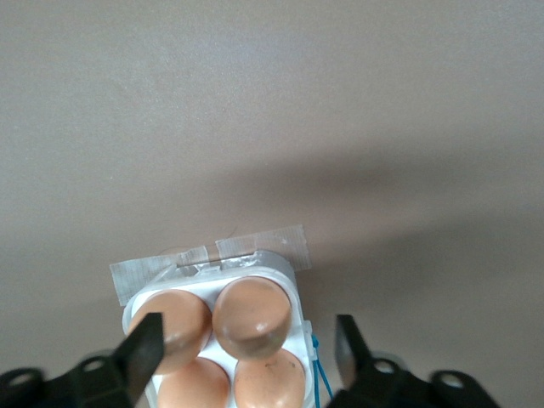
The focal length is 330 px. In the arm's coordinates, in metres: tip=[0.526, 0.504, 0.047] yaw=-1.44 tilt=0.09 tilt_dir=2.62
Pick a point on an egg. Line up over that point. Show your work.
Egg: pixel (252, 316)
Where the gripper would land: (253, 320)
Gap right in the image ≈ -0.001 m
Gap up in the image ≈ 0.001 m
Image right, in the arm's axes = (cos(yaw), sin(yaw)) = (cos(-1.44), sin(-1.44)) = (0.130, -0.991)
Image up, in the arm's axes = (-sin(yaw), cos(yaw)) = (0.991, 0.130)
Move = gap right × image right + gap up × image up = -0.001 × (0.130, -0.991) + 0.001 × (0.991, 0.130) = (0.001, 0.001) m
Target = tip + move = (0.526, 0.504) + (0.001, 0.001) = (0.527, 0.505) m
Length of the move = √(0.001² + 0.001²) = 0.001 m
Lined up already (within 0.02 m)? 0.001 < 0.02, so yes
